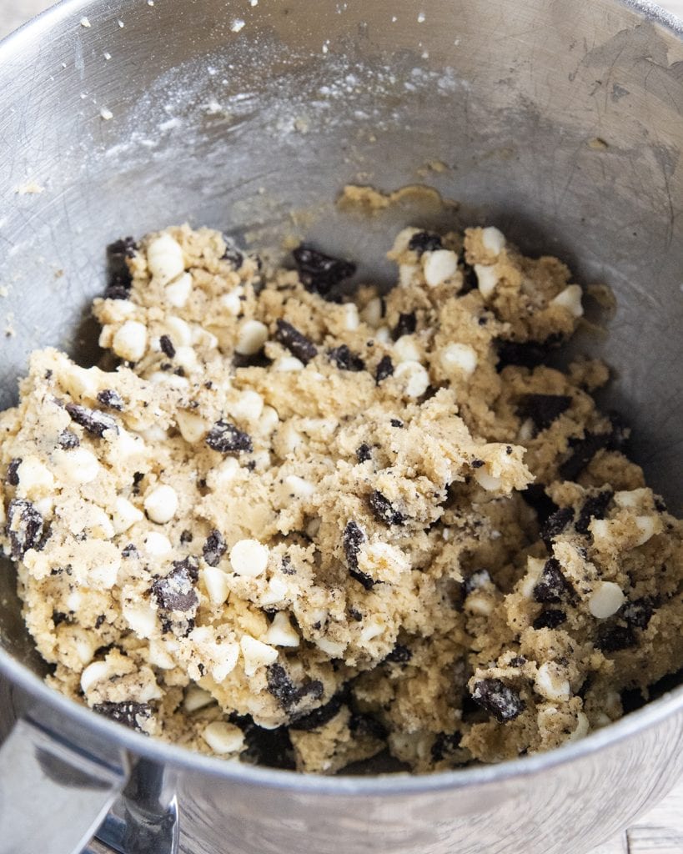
Q: closer to camera: the crushed oreo piece at (353, 553) or the dark chocolate piece at (320, 269)?
A: Of the two, the crushed oreo piece at (353, 553) and the dark chocolate piece at (320, 269), the one nearest the camera is the crushed oreo piece.
Q: Calculate the distance from the spot at pixel (203, 562) to the dark chocolate piece at (320, 269). In m, please.
A: The actual distance between the spot at pixel (203, 562) and the dark chocolate piece at (320, 269) is close to 0.111 meters.
Q: Estimate the camera's range to the spot at pixel (203, 562). In m, please.
A: The depth of the spot at pixel (203, 562) is 0.391 meters.
Q: Work out how far the spot at pixel (248, 283) is from the camera's viewpoint. In m, please.
A: The estimated depth of the spot at pixel (248, 283) from the camera is 0.443 meters.
Q: How far is the spot at pixel (105, 298) from where the picture was taken (m)?
A: The range from the camera to the spot at pixel (105, 298) is 0.428 meters.
Q: How far is the crushed oreo piece at (353, 553) to the spot at pixel (248, 283) (m)?
A: The distance separating the crushed oreo piece at (353, 553) and the spot at pixel (248, 283) is roughly 0.108 meters.
Q: Determine whether the spot at pixel (238, 262) is positioned at a distance of less than 0.68 meters from the camera.
A: yes
